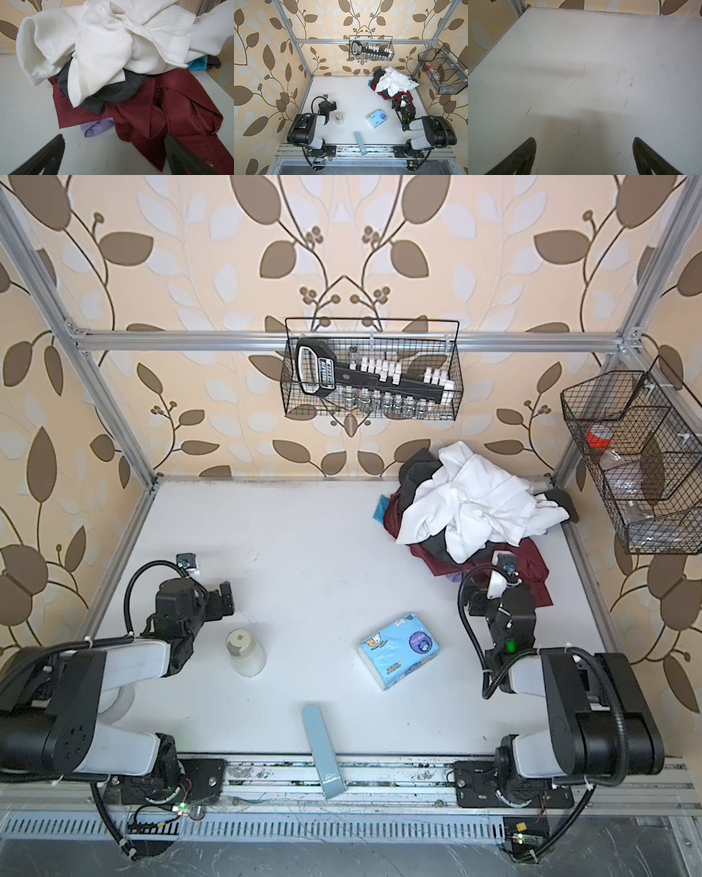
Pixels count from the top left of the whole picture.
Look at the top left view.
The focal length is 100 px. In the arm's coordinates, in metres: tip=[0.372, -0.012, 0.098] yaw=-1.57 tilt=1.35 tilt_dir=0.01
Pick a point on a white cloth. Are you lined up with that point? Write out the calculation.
White cloth: pixel (107, 40)
Going straight down, the gripper lands at: (113, 168)
Gap right in the image ~ -0.004 m
Gap up in the image ~ 0.078 m
Image right, in the arm's axes = (cos(yaw), sin(yaw)) = (cos(-1.57), sin(-1.57)) = (0.001, -1.000)
Image up, in the arm's axes = (-sin(yaw), cos(yaw)) = (1.000, 0.001)
Move = gap right * image right + gap up * image up = -0.004 * (0.001, -1.000) + 0.078 * (1.000, 0.001) = (0.078, 0.004) m
Target = tip + move = (0.372, -0.012) + (0.078, 0.004) = (0.450, -0.008) m
Distance to move = sqrt(0.078**2 + 0.004**2) = 0.078 m
Lined up (within 0.02 m)? 0.078 >= 0.02, so no
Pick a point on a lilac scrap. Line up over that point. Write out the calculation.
Lilac scrap: pixel (96, 126)
Going straight down, the gripper lands at: (113, 168)
Gap right in the image ~ -0.030 m
Gap up in the image ~ 0.052 m
Image right, in the arm's axes = (cos(yaw), sin(yaw)) = (cos(-1.57), sin(-1.57)) = (0.001, -1.000)
Image up, in the arm's axes = (-sin(yaw), cos(yaw)) = (1.000, 0.001)
Move = gap right * image right + gap up * image up = -0.030 * (0.001, -1.000) + 0.052 * (1.000, 0.001) = (0.052, 0.030) m
Target = tip + move = (0.372, -0.012) + (0.052, 0.030) = (0.424, 0.018) m
Distance to move = sqrt(0.052**2 + 0.030**2) = 0.060 m
Lined up already (within 0.02 m)? 0.060 >= 0.02, so no
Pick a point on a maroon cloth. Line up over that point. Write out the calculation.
Maroon cloth: pixel (178, 106)
Going straight down, the gripper lands at: (113, 168)
Gap right in the image ~ 0.095 m
Gap up in the image ~ 0.053 m
Image right, in the arm's axes = (cos(yaw), sin(yaw)) = (cos(-1.57), sin(-1.57)) = (0.001, -1.000)
Image up, in the arm's axes = (-sin(yaw), cos(yaw)) = (1.000, 0.001)
Move = gap right * image right + gap up * image up = 0.095 * (0.001, -1.000) + 0.053 * (1.000, 0.001) = (0.053, -0.095) m
Target = tip + move = (0.372, -0.012) + (0.053, -0.095) = (0.425, -0.107) m
Distance to move = sqrt(0.053**2 + (-0.095)**2) = 0.109 m
Lined up already (within 0.02 m)? 0.109 >= 0.02, so no
